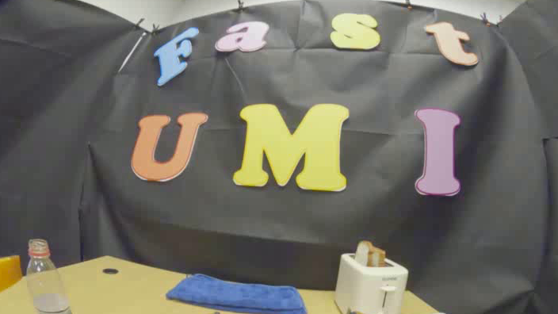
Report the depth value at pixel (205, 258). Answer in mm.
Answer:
roughly 758 millimeters
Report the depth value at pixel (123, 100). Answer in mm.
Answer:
roughly 1101 millimeters
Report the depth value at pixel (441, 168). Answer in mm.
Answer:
roughly 638 millimeters
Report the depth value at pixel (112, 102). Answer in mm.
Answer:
roughly 1100 millimeters
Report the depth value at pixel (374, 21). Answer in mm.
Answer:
roughly 956 millimeters
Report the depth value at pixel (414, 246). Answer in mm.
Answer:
roughly 635 millimeters
